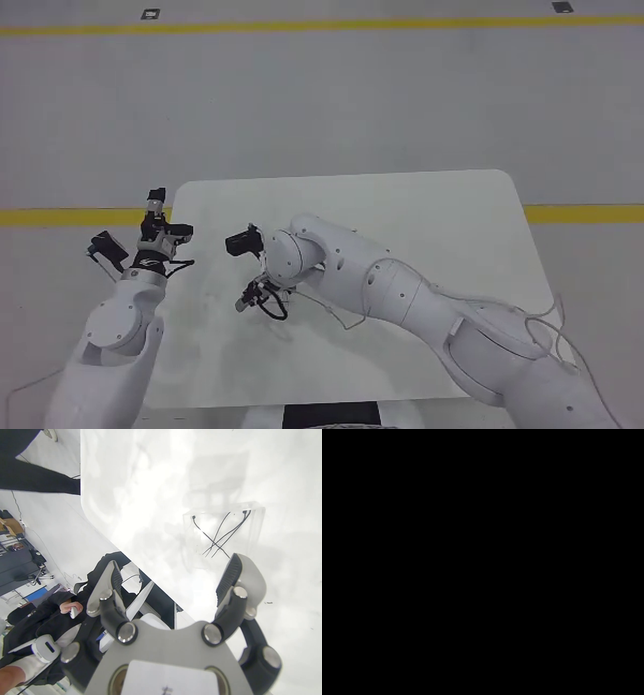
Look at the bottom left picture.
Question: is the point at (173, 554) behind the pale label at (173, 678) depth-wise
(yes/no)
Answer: Yes.

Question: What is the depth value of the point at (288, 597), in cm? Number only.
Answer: 18.0

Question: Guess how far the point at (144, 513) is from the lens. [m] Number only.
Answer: 0.226

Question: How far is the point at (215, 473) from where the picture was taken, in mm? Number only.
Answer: 147

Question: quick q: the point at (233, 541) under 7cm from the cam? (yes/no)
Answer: No.

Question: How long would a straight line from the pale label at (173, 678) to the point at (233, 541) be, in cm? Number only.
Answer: 18.0

